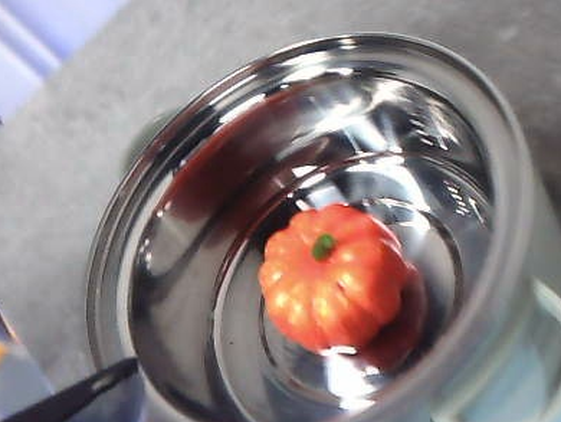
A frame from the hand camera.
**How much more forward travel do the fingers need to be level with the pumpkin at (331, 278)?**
Approx. 18.7 cm.

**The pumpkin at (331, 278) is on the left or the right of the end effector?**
Left.

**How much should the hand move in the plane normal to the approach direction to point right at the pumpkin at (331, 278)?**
Left: 2.0 cm; down: 6.1 cm.

